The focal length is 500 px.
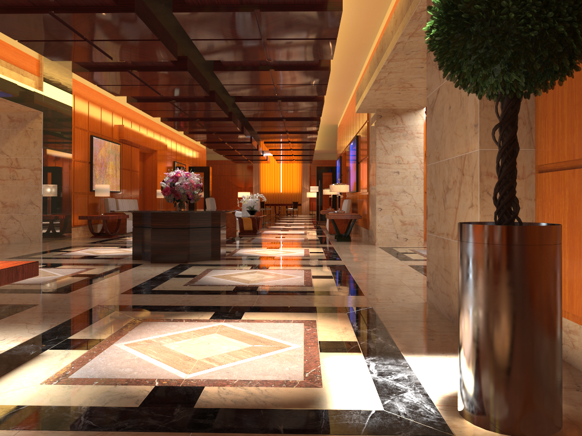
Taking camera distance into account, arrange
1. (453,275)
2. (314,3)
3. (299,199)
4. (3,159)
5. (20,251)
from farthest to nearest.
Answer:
(299,199) > (3,159) > (20,251) > (314,3) > (453,275)

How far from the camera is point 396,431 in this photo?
1914 mm

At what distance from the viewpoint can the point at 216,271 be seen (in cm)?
632

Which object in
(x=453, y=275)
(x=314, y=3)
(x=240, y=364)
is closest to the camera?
(x=240, y=364)

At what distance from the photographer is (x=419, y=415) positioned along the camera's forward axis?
2.06 m

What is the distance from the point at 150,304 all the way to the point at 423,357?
243 cm

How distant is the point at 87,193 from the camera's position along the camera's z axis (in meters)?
12.9

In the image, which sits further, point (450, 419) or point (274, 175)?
point (274, 175)

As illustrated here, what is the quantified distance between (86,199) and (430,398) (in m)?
12.1

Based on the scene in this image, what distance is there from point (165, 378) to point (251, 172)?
107 ft

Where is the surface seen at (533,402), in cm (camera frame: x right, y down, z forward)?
(90, 76, 187)

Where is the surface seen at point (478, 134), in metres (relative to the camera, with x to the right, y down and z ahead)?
(1.15, -0.39, 3.10)

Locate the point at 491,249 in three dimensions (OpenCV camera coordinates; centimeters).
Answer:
(76, 20, 192)

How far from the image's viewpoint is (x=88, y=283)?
5.34m

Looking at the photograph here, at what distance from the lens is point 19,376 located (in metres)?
2.50

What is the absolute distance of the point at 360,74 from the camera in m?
13.0

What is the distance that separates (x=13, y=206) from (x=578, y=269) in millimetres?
10793

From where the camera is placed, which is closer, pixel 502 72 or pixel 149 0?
pixel 502 72

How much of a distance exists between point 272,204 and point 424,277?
2371cm

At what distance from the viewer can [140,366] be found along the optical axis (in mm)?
2660

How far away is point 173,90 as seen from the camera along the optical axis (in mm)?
10913

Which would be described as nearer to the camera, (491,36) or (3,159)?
(491,36)

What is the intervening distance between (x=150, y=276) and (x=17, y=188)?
630cm
